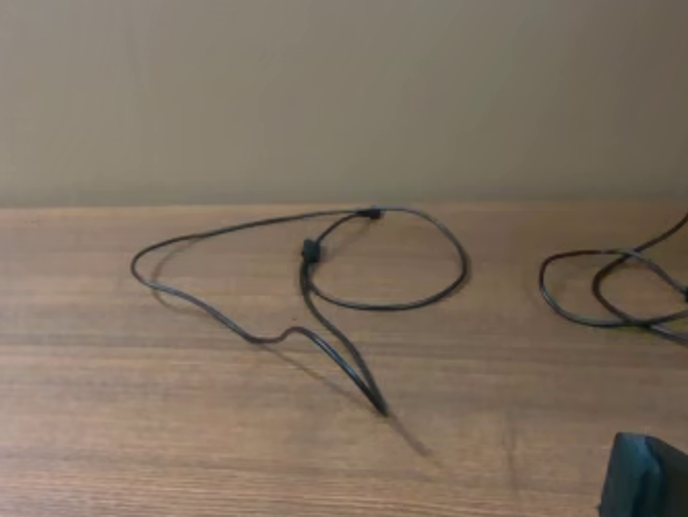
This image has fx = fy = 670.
distance camera the point at (267,87)
(Unit: inches) Answer: 23.6
Next, the distance between the point at (339,263) and the point at (267,87). (Unit: inches) Answer: 7.3
What is the direct line distance between the point at (525,71) and the point at (610,369) in inches? Answer: 11.4
Could you tell me how far apart the point at (372,110) and the point at (374,443) really are in inches? Answer: 13.3
delta depth the point at (339,263) vs the point at (610,369) in inches? Answer: 4.8
